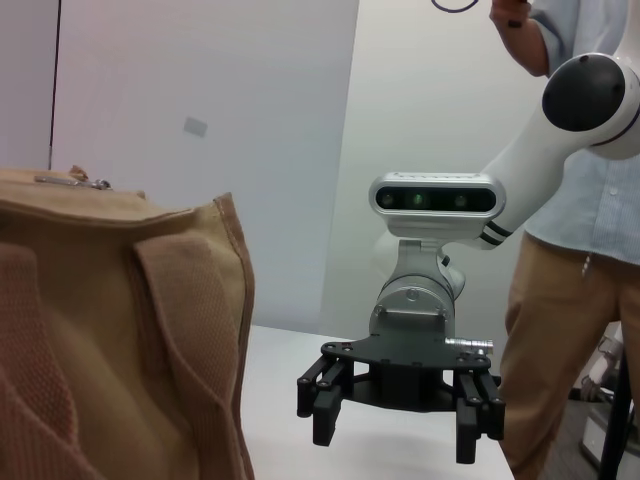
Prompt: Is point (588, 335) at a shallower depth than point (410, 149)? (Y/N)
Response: Y

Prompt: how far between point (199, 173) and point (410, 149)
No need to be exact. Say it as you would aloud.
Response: one hundred twenty-seven centimetres

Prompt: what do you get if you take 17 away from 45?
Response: 45 minus 17 is 28.

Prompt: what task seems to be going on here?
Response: setting up or testing a robot arm

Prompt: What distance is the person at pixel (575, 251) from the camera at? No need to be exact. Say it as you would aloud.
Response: one hundred two centimetres

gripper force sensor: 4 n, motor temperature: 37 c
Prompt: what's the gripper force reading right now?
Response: the gripper force sensor reads 4 n.

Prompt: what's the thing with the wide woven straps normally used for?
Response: carrying things around

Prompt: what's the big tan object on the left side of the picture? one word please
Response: bag

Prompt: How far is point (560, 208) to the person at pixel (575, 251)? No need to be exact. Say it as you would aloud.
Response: eight centimetres

